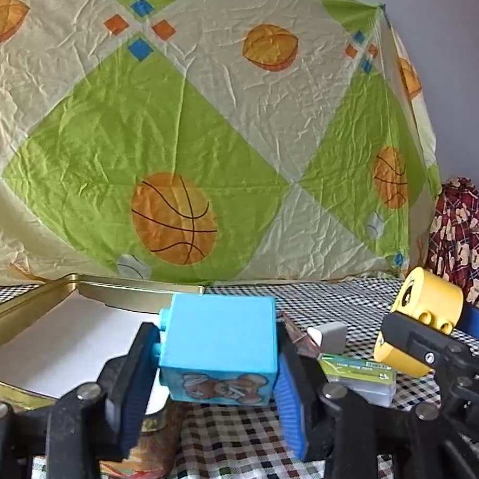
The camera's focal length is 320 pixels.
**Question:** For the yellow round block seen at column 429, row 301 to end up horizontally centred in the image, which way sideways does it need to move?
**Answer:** left

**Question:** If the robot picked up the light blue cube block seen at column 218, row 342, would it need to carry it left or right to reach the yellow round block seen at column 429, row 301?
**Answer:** right

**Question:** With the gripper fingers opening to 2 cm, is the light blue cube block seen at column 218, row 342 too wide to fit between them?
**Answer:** Yes

